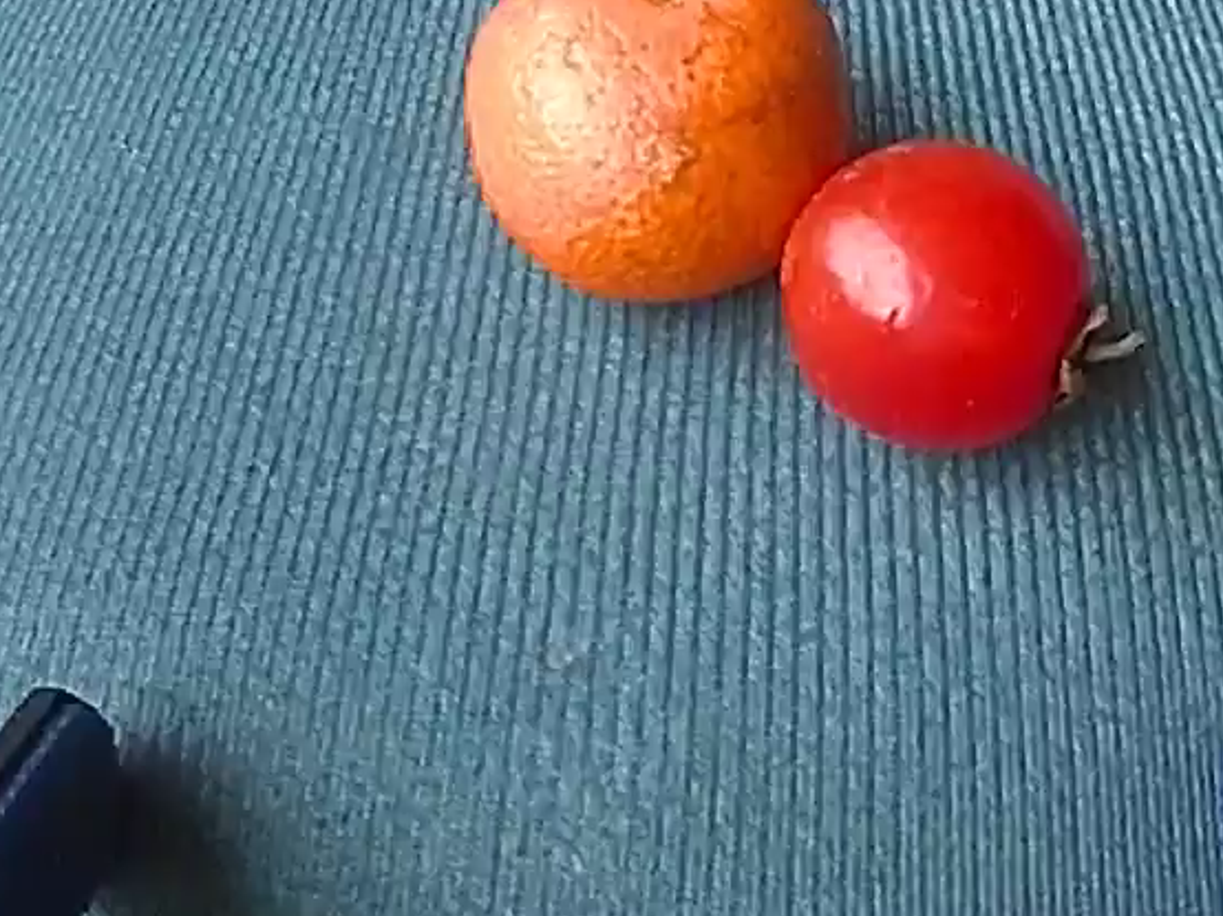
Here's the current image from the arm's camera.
**To crop the larger orange near (656, 87) out of this picture while leaving the red cherry tomato near (939, 296) in, which edge, right or left, should the crop come from?**
Left.

**Is the red cherry tomato near (939, 296) most distant from the left or right edge of the photo?**
Left.

